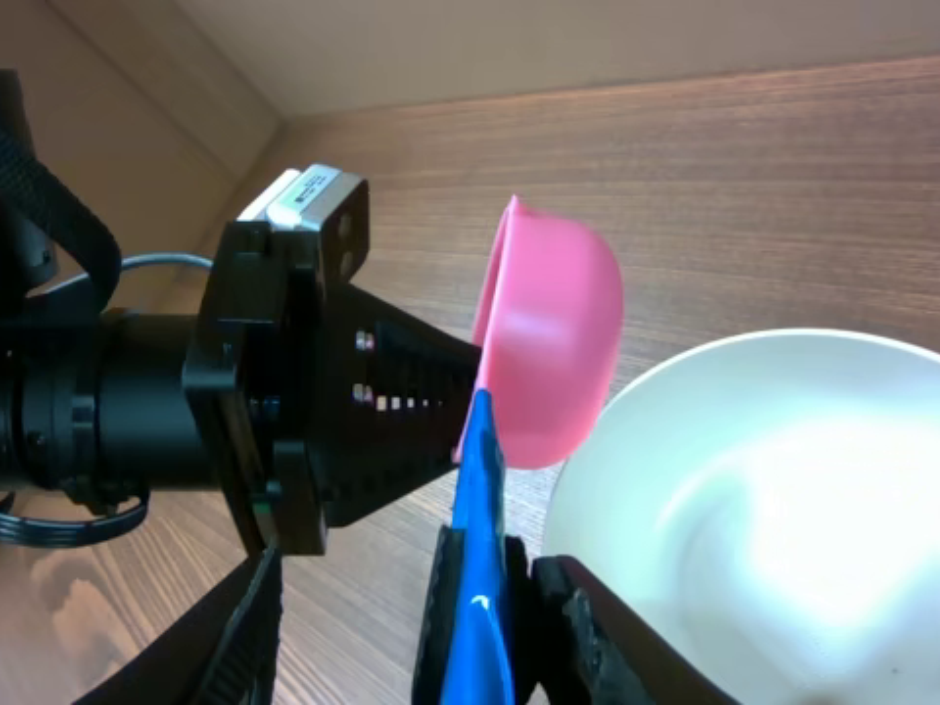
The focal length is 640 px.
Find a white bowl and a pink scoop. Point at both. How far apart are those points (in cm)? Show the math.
White bowl: pixel (801, 496), depth ≈ 26.3 cm
Pink scoop: pixel (549, 304), depth ≈ 15.4 cm
Difference across the image ≈ 14.8 cm
Depth difference = 26.3 - 15.4 = 10.9 cm
Total distance = √(difference across the image² + depth difference²) = √(14.8² + 10.9²) = 18.4 cm
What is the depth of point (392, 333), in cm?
20.3
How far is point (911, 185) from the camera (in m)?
0.344
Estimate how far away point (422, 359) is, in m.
0.205
